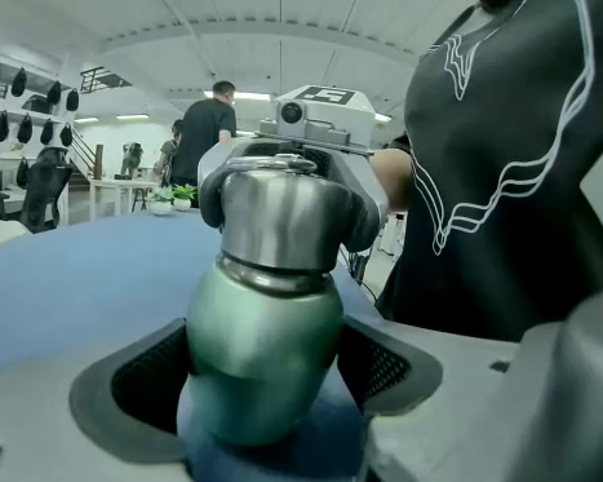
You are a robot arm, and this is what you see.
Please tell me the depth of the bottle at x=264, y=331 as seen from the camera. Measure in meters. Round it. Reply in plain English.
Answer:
The distance between the lens and the bottle at x=264, y=331 is 0.08 m.
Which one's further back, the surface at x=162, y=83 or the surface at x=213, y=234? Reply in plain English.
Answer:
As for the surface at x=162, y=83 and the surface at x=213, y=234, the farther away is the surface at x=162, y=83.
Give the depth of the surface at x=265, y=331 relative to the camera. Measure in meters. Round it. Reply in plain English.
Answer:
In this image, the depth of the surface at x=265, y=331 is roughly 0.08 m.
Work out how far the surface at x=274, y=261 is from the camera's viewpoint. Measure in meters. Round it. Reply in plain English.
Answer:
Looking through the camera, the surface at x=274, y=261 is about 0.08 m away.
